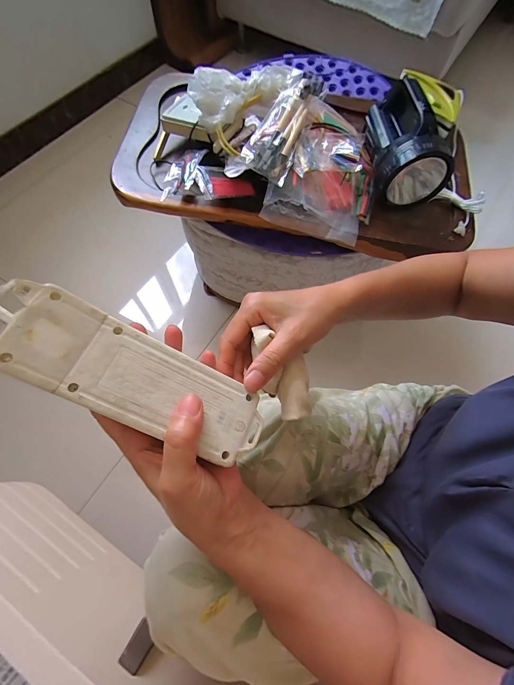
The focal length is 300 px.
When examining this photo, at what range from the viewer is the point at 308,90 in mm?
503

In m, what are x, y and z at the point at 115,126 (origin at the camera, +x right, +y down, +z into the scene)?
(-0.501, -0.766, 1.053)

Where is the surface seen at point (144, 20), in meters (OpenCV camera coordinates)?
(-0.391, -1.119, 1.033)

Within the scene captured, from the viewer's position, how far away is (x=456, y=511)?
0.282m

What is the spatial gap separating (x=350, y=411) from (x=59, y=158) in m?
1.385

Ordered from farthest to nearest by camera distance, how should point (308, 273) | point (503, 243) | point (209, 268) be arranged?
1. point (503, 243)
2. point (209, 268)
3. point (308, 273)

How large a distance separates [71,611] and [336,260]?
61.2 centimetres

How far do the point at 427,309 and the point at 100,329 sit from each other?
33.6cm

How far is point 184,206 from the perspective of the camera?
0.507 m

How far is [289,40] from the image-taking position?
3.770 feet

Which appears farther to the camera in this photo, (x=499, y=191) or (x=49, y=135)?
(x=499, y=191)

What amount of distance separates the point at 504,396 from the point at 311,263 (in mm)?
390

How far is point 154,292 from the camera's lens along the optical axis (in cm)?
215.5

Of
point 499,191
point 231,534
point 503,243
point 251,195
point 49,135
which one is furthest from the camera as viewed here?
point 499,191

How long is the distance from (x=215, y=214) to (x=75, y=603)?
535 millimetres

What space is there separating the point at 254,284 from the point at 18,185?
115.2cm

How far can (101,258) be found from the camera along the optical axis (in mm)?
1886

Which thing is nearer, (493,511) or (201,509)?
(201,509)

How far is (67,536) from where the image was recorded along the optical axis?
0.405 meters

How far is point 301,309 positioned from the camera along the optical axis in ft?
0.820

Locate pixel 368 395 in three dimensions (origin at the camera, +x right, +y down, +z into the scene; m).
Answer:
(0.157, 0.075, 0.419)

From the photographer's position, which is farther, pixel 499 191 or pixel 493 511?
pixel 499 191

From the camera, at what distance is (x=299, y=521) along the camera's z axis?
0.323m
